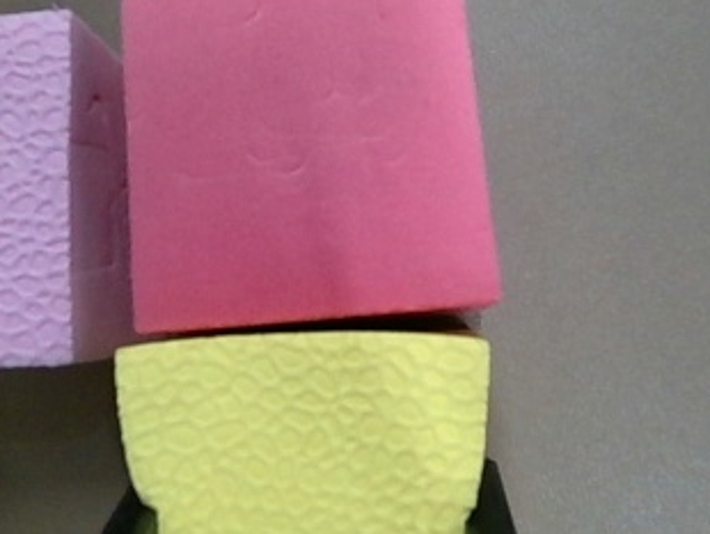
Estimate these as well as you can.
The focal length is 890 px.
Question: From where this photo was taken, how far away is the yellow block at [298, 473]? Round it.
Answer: It's roughly 0.14 m from the lens.

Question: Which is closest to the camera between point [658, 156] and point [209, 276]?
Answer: Point [209, 276] is in front.

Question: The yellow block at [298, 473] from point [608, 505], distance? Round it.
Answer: Around 0.09 m.

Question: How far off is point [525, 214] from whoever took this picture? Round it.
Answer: The depth is 0.20 m.

